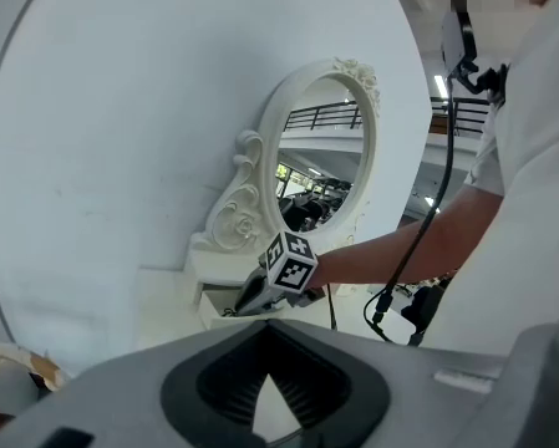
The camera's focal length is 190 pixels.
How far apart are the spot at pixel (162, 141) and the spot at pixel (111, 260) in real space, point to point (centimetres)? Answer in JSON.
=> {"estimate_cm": 34.4}
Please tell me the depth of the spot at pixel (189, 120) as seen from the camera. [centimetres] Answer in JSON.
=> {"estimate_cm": 39.4}
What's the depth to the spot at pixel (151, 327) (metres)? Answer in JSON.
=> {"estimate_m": 0.282}
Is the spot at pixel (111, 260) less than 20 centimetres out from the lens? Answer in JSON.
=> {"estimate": false}
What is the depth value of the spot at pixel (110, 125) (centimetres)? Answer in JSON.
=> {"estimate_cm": 29.6}
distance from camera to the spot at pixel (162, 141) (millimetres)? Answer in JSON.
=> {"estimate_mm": 376}
